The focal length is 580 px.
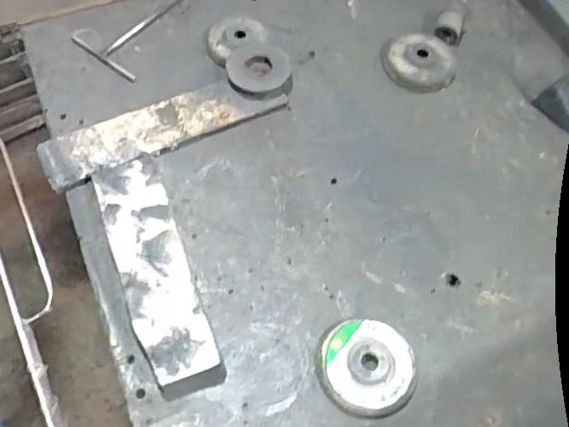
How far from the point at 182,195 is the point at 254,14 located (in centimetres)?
26.2

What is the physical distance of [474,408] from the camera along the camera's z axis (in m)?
0.50

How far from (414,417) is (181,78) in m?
0.43

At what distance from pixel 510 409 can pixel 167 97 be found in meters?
0.46

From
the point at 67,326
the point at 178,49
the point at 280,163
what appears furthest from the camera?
the point at 67,326

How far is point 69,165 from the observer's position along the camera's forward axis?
1.935ft

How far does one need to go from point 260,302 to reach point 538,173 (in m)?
0.33

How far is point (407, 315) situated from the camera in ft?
1.76

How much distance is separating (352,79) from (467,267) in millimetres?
248

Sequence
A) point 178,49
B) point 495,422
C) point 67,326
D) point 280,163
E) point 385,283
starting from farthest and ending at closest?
point 67,326 > point 178,49 > point 280,163 > point 385,283 > point 495,422

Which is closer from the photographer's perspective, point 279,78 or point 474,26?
point 279,78

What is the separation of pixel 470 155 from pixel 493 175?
0.03 m

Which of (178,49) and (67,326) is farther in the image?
(67,326)

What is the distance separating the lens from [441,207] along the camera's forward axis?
0.59 m

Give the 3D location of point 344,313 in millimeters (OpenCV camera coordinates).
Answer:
(56, 93, 537)

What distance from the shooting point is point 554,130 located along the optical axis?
635mm

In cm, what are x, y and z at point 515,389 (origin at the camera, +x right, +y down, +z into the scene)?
(20.2, 15.4, 50.7)

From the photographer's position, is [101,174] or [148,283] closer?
[148,283]

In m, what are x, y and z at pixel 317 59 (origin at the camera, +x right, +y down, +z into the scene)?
(0.038, -0.178, 0.669)

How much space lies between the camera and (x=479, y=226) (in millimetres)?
586

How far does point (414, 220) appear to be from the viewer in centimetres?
58.1

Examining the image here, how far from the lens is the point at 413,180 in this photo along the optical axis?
0.60 metres

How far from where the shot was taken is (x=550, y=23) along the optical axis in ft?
2.33
